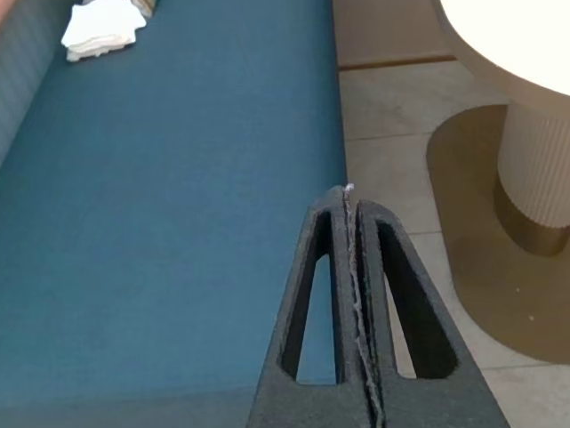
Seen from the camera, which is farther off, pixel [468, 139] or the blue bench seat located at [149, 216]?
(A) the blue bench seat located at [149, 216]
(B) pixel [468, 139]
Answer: B
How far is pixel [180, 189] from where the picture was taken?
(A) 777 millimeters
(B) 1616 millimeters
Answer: A
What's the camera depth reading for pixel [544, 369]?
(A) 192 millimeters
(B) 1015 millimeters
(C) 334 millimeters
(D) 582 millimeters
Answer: B
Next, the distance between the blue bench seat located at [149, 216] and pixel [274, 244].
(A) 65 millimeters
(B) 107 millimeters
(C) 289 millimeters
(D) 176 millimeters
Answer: D
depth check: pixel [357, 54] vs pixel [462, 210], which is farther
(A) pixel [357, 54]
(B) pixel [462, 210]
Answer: A
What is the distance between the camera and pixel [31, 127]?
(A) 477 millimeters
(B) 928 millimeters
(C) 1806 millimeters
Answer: B
